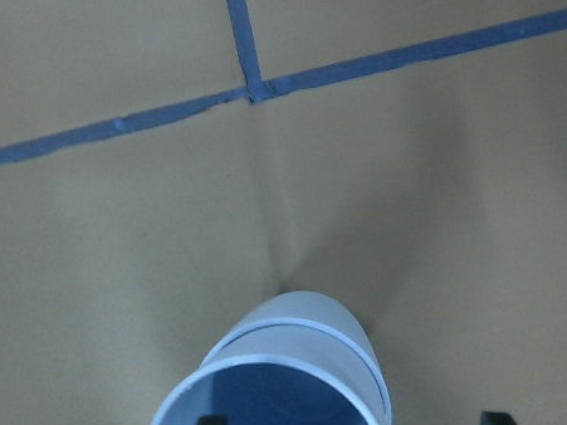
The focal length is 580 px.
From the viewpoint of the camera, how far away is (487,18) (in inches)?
11.58

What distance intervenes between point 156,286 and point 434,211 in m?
0.16

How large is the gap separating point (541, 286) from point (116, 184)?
0.781ft

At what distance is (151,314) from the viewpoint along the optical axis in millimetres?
333

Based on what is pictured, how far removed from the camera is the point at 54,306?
1.117 feet

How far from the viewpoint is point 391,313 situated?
31.5 centimetres

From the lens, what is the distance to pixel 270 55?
310 millimetres

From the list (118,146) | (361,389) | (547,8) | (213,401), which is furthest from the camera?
(118,146)

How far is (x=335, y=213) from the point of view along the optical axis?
314mm

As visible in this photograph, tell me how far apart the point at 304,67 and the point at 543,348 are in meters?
0.20

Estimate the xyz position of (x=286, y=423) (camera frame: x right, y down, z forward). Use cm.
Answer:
(0.1, 10.4, 28.6)

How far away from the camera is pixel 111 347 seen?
1.110ft

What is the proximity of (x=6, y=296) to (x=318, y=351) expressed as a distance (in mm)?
228

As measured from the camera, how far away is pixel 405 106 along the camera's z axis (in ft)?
1.00

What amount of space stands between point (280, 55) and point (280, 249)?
4.08 inches

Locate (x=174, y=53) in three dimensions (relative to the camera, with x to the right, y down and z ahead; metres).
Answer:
(-0.058, -0.085, 0.317)

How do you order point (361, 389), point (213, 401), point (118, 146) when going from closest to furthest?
point (361, 389), point (213, 401), point (118, 146)

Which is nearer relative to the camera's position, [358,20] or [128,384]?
[358,20]

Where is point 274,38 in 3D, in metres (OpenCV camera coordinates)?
(-0.004, -0.092, 0.309)

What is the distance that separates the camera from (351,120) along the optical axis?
0.31m

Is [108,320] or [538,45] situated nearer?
[538,45]

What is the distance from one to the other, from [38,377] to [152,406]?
7.0 cm
